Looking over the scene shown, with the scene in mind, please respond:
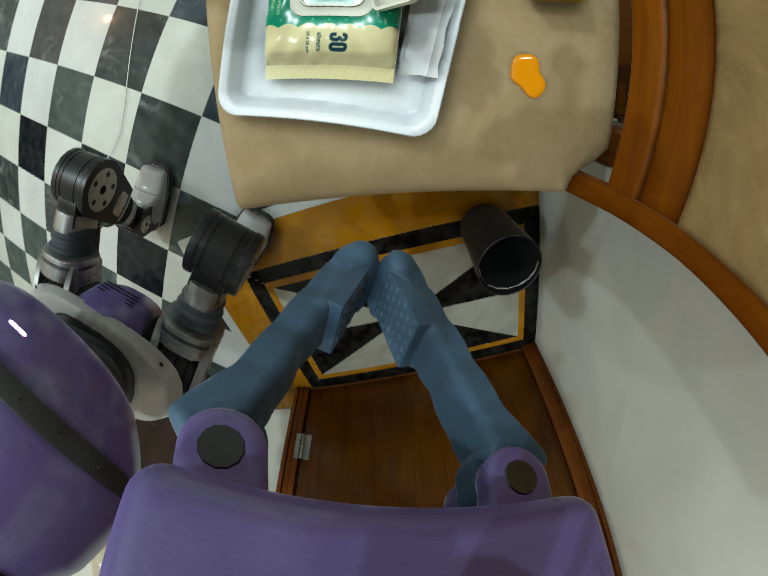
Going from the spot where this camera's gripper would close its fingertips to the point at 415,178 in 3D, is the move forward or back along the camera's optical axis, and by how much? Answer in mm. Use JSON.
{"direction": "forward", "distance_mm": 192}

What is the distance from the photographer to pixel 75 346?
9.41 inches

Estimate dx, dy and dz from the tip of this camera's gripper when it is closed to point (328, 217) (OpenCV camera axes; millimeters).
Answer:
(-140, -177, 678)

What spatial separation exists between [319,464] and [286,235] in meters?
0.732

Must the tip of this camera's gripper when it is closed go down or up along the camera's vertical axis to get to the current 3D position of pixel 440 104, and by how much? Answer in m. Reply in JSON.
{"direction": "up", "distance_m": 0.165}

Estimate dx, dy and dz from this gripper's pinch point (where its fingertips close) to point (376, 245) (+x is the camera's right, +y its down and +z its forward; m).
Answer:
(-0.016, -0.109, 0.728)

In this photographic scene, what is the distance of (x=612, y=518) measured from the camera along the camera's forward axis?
0.498m

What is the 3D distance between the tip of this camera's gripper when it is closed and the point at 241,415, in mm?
89

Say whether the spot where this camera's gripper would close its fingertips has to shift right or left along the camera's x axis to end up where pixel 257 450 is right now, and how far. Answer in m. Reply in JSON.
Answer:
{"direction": "left", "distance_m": 0.019}

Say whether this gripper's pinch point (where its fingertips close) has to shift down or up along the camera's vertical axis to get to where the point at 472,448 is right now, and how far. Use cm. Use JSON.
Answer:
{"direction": "down", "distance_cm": 4.9}

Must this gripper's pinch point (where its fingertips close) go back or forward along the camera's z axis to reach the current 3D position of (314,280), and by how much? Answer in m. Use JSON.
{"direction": "back", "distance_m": 0.032}

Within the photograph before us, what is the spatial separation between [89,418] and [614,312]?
2.673ft

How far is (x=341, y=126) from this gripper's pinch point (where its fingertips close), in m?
0.225

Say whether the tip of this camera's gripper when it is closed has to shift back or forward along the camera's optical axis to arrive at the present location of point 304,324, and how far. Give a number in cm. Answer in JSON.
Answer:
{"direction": "back", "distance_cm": 4.9}

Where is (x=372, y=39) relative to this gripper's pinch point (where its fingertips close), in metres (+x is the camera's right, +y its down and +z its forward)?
(-0.005, -0.205, 0.080)

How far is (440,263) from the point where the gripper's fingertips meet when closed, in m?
0.782

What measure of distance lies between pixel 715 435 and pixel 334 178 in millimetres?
594

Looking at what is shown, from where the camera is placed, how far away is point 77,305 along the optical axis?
0.372 meters

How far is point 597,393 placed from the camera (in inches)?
24.30

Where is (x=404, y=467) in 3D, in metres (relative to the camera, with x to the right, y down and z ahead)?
(0.062, 0.542, 0.864)
